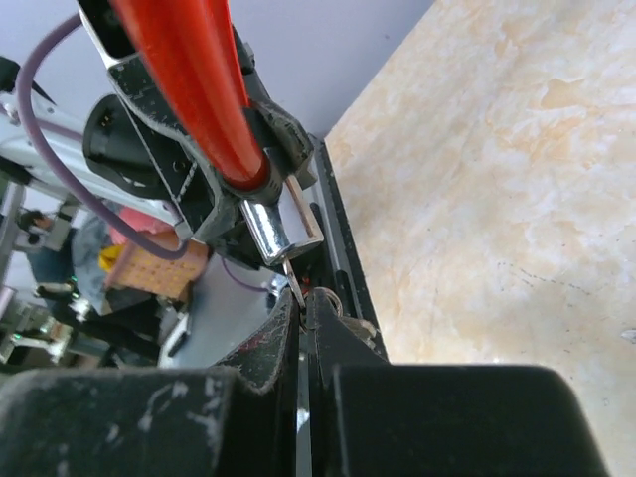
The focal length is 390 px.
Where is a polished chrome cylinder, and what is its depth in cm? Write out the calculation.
Location: (285, 231)
Endpoints: (252, 236), (309, 208)
Apparent size = sqrt((309 - 252)**2 + (236 - 208)**2) = 64 px
Real size ~ 2.4 cm
Depth = focal length * real size / apparent size = 390 * 2.4 / 64 = 14.6 cm
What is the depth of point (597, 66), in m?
0.30
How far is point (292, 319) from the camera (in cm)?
10.8
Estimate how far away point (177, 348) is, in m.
0.81
